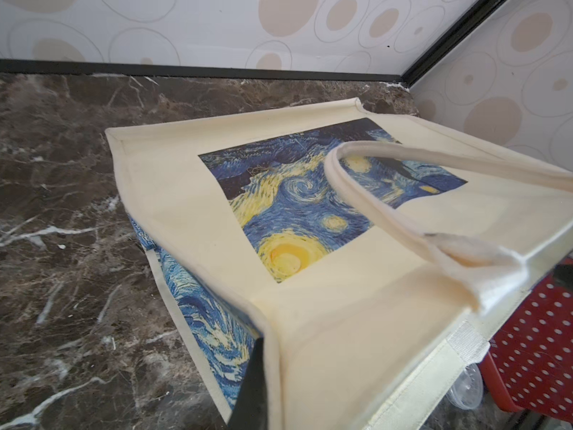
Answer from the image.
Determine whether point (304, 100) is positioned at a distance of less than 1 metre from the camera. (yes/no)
yes
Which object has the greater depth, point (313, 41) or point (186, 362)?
I'd go with point (313, 41).
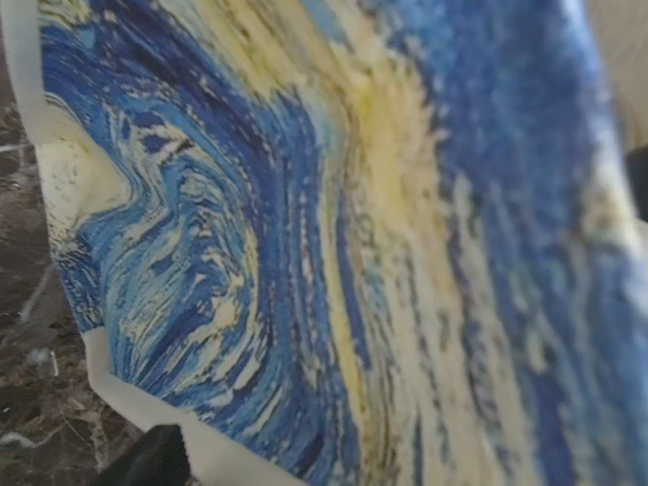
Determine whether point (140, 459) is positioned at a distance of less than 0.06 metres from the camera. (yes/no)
no
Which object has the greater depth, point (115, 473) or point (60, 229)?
I'd go with point (60, 229).
